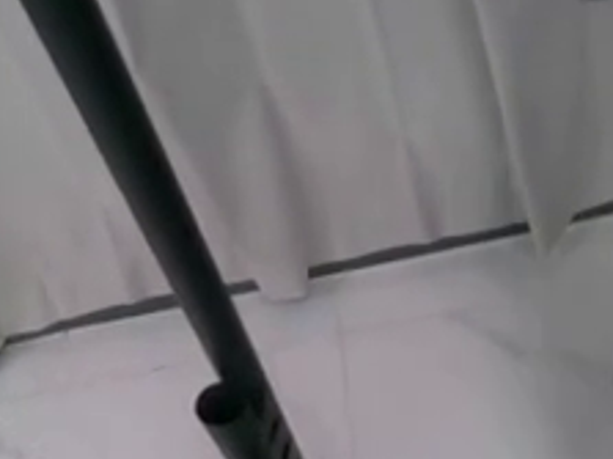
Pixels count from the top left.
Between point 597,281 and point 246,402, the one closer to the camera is point 246,402.
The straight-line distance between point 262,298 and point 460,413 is 0.37 m.
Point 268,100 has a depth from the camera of 1.22 m.
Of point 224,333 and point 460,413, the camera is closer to point 224,333.
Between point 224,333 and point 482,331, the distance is 0.95 m.
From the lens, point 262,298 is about 1.43 m away.
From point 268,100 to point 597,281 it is 0.54 m.
